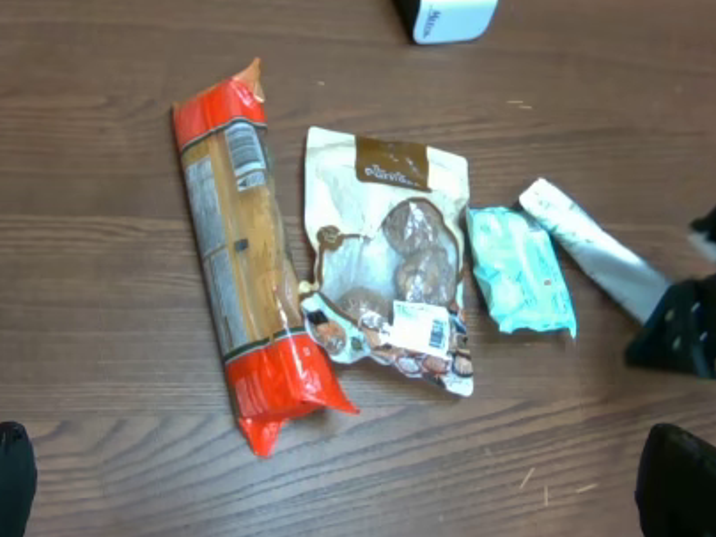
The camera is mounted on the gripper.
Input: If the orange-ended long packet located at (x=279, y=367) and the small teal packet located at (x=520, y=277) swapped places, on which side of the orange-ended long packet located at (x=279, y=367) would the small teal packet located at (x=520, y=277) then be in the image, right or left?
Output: Left.
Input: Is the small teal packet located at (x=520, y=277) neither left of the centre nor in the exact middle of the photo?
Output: Yes.
